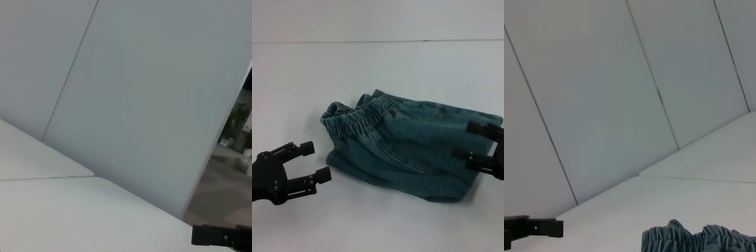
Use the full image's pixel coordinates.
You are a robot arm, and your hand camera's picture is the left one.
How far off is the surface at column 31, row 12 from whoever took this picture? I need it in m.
About 1.027 metres.
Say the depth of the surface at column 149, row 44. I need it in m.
Roughly 0.910 metres.
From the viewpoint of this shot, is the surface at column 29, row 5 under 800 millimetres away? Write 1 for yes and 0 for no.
0
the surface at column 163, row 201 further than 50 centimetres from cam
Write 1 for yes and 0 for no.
1
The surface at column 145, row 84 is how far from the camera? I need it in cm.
About 90.7 centimetres.
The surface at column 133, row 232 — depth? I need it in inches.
The surface at column 133, row 232 sits about 25.7 inches away.
